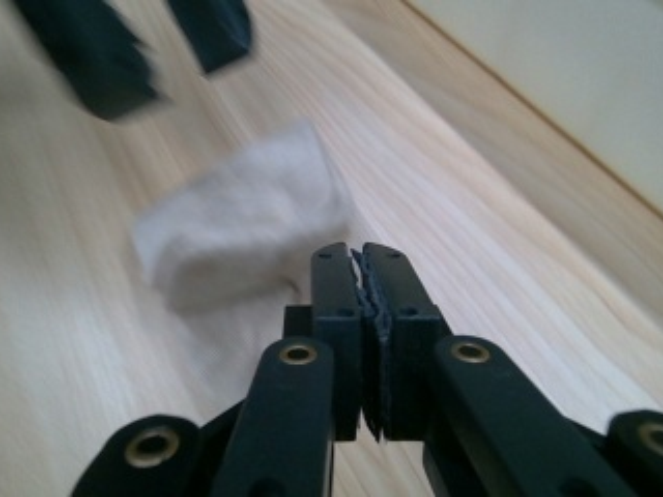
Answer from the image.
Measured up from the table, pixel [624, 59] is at 1.9 in.
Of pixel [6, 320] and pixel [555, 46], pixel [6, 320] is lower.
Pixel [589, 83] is 1.2 in above the table.
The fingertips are 2.6 in off the table.
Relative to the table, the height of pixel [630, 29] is 2.3 in.
